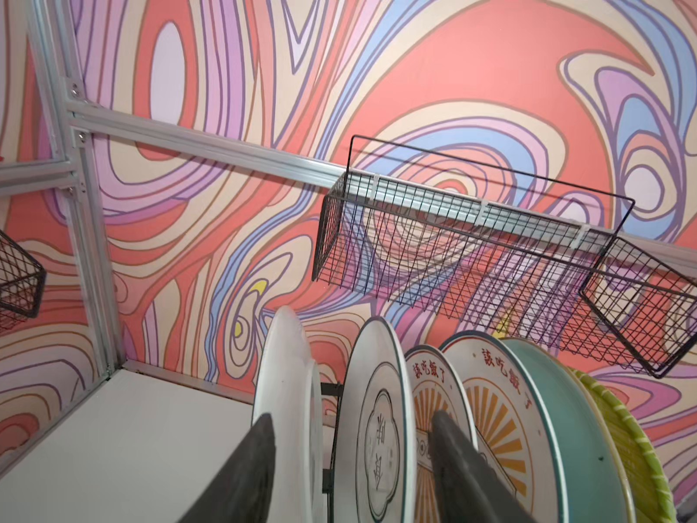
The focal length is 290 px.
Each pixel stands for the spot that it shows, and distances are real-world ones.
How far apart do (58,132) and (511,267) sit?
2.389ft

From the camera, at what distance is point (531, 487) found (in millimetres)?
204

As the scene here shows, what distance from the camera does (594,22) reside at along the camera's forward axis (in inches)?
13.88

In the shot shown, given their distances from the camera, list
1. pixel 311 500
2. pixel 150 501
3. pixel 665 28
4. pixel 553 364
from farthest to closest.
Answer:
pixel 150 501
pixel 665 28
pixel 553 364
pixel 311 500

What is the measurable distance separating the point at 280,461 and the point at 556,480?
0.520 feet

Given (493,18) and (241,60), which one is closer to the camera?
(493,18)

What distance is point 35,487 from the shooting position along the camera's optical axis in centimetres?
41.3

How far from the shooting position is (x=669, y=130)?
37.7 cm

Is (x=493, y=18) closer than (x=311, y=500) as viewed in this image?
No

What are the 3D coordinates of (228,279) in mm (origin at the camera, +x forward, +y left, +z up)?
(547, 224, -32)

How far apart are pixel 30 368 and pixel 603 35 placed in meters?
0.948

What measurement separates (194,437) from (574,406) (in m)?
0.565

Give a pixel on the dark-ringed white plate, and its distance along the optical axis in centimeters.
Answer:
(377, 408), 26.9 centimeters

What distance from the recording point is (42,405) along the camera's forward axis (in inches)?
20.36

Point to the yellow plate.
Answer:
(625, 452)

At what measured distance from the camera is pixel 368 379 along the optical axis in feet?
0.971

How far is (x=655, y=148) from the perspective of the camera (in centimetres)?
38.7

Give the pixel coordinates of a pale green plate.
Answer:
(548, 408)

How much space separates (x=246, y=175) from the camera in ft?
1.554

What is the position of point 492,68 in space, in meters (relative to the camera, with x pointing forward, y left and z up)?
(0.382, -0.188, 0.236)
